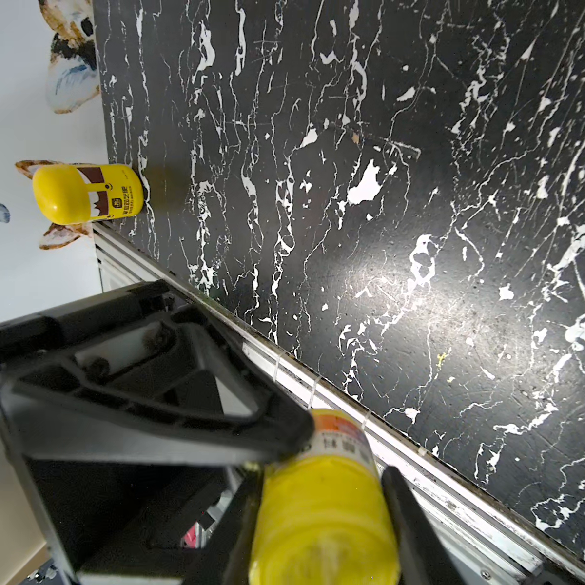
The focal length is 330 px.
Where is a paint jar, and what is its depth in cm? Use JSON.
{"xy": [323, 533], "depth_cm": 6.6}
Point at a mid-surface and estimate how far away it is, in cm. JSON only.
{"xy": [489, 200], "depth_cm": 24.9}
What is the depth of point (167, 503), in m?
0.117
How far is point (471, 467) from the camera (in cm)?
32.5
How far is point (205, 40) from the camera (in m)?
0.352
